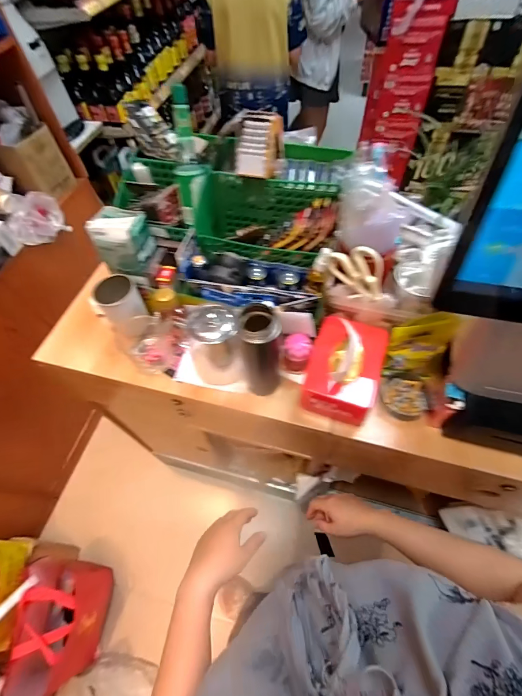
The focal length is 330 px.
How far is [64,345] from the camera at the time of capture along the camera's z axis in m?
0.673

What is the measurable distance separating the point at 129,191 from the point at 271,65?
1232mm

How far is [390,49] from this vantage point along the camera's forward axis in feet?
4.380

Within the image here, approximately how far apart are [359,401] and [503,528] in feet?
2.078

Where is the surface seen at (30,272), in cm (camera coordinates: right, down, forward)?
(-75.6, -24.9, 107.1)

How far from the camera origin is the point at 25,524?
3.989 feet

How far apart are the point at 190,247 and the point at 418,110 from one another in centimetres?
148.0

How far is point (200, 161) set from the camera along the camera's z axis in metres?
0.586

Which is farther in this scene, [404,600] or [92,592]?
[92,592]

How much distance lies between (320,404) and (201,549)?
27.3cm

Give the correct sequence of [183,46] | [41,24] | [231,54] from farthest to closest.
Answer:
[183,46], [231,54], [41,24]

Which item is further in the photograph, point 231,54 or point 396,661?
point 231,54

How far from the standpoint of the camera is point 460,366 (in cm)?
50.5

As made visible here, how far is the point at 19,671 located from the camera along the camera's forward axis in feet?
2.688

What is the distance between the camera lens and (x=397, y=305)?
53.4cm

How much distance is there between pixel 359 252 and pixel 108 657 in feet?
4.839

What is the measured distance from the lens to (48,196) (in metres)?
1.031

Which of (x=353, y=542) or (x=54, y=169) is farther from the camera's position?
(x=54, y=169)

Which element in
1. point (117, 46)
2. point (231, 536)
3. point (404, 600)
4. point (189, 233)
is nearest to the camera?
point (404, 600)

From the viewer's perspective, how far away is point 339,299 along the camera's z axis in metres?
0.554

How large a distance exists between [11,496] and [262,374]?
1.190 meters

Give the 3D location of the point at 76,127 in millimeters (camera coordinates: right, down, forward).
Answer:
(-678, -811, 1201)

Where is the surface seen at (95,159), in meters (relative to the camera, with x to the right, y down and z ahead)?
(-0.692, -0.786, 1.364)
